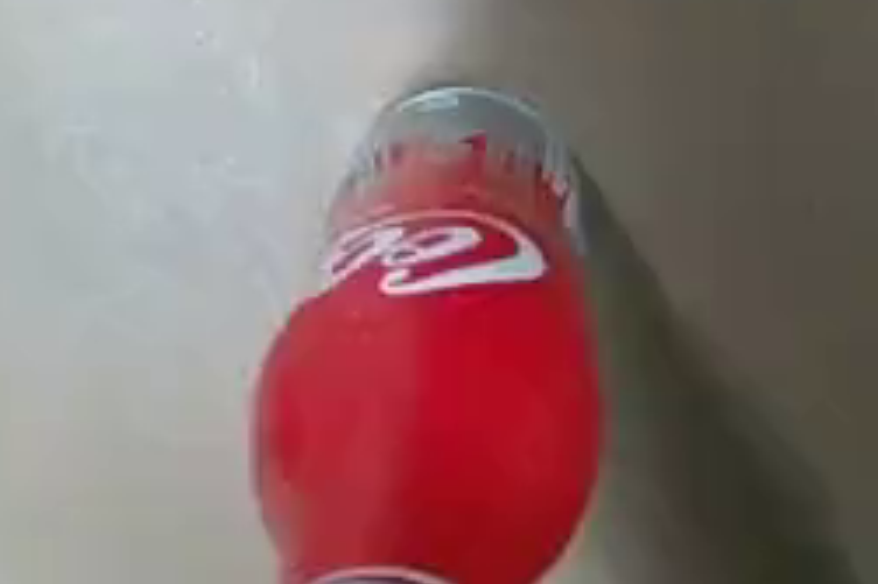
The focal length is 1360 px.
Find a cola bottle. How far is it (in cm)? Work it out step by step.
Location: (421, 431)
Edge pixels: (256, 489), (584, 509)
Size in pixels = sqrt((584 - 256)**2 + (509 - 489)**2) = 329 px
Actual size ~ 4.2 cm
Depth = focal length * actual size / size in pixels = 1360 * 4.2 / 329 = 17.4 cm
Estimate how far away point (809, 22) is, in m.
0.281
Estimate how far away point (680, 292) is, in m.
0.306
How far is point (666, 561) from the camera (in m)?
0.333
